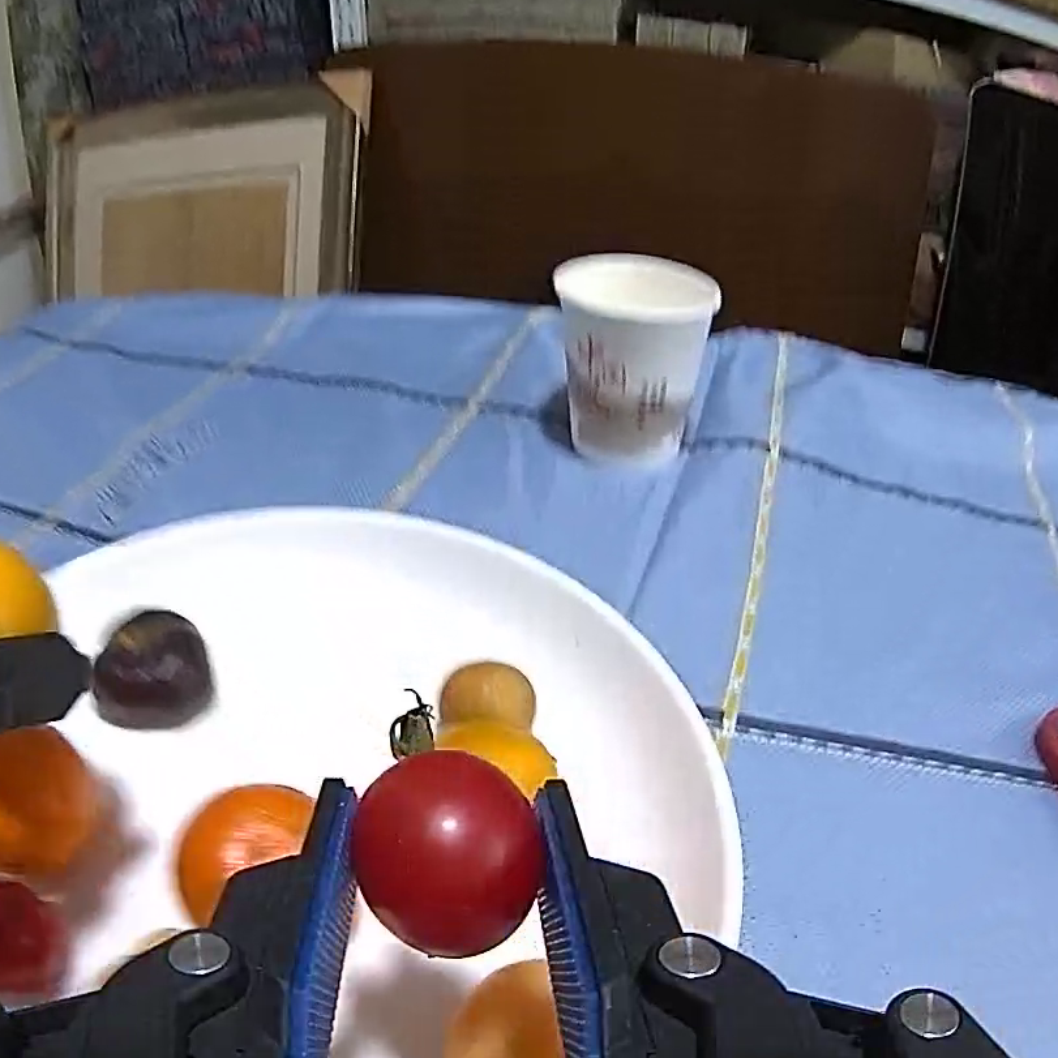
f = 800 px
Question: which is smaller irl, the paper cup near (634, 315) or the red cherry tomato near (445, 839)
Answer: The red cherry tomato

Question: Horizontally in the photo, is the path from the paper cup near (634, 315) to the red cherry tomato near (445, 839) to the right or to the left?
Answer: Left

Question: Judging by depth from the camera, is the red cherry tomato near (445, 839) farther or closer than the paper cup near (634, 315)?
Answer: Closer

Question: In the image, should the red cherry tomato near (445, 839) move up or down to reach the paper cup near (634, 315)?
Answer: Up

